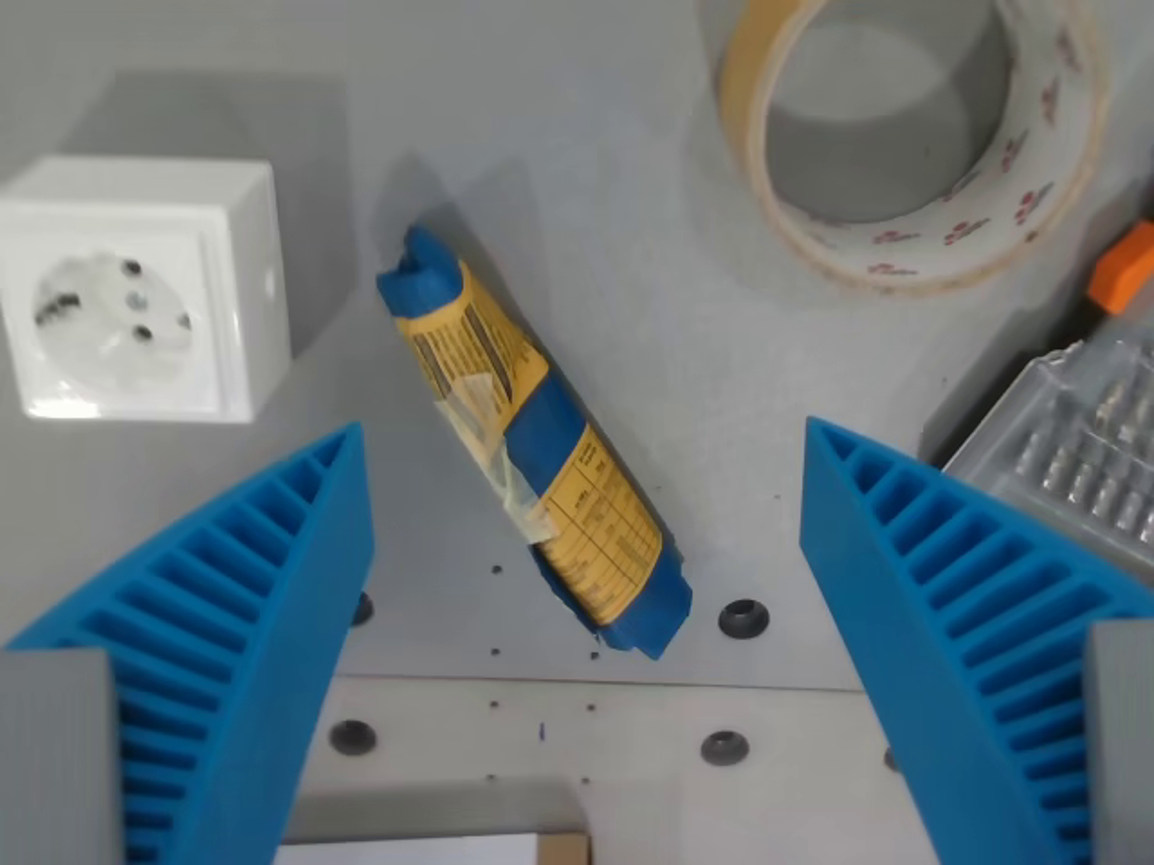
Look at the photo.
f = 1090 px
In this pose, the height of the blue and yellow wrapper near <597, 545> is 0.036 meters.
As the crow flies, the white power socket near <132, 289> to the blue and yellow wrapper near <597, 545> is 0.151 meters.
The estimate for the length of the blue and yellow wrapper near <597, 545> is 0.148 meters.
